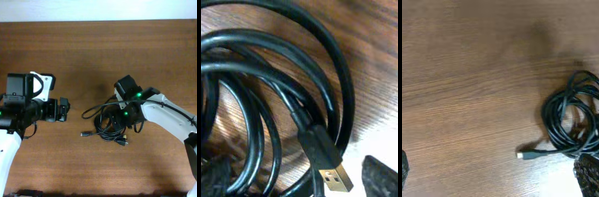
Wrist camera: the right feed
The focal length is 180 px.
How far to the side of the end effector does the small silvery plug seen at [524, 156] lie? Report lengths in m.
It's 0.046 m to the right.
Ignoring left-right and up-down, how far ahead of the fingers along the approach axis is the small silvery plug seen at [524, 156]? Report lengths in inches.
5.6 in.
